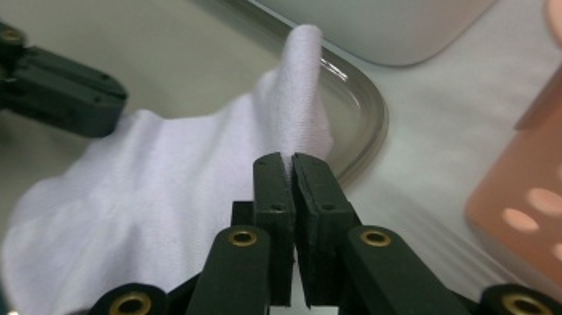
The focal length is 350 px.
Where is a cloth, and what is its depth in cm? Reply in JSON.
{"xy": [117, 223], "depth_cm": 12.7}
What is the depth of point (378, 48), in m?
0.156
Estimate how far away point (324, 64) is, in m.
0.169
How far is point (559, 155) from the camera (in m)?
0.078
